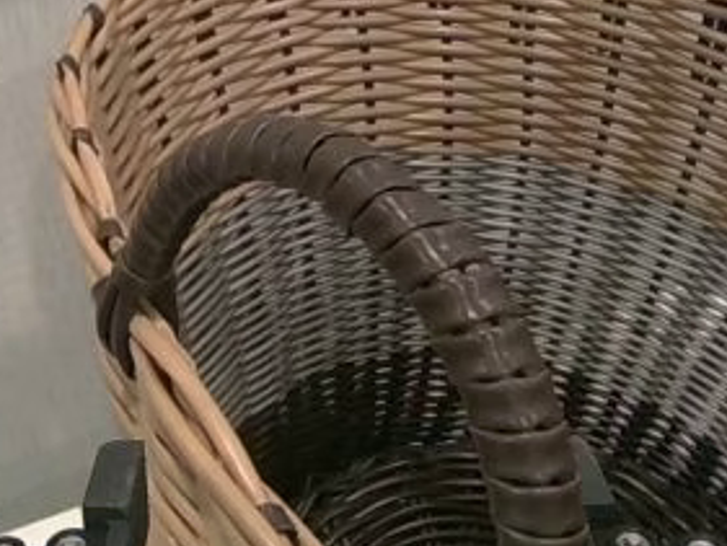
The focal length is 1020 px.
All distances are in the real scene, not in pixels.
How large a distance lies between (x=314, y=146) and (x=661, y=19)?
0.300m

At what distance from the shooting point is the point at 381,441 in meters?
0.561

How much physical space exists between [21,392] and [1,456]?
56 millimetres

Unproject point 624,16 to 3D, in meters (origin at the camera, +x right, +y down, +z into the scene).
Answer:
(0.106, -0.105, 0.416)

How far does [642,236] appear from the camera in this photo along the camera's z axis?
0.467 meters

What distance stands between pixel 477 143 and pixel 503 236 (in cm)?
5.0

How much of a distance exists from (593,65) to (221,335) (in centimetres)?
20.3

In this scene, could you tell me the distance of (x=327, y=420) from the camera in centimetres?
54.3

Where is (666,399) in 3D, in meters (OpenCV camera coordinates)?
(0.141, 0.058, 0.497)

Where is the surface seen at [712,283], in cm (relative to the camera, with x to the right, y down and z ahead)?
(15.0, 0.3, 45.4)

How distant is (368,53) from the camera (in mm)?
453

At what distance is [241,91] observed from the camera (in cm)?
43.1

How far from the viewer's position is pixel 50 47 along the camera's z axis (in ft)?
1.655

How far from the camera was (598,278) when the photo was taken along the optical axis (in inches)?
19.24

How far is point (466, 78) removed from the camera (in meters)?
0.460

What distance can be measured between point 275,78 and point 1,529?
431 millimetres

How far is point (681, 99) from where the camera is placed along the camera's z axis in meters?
0.422
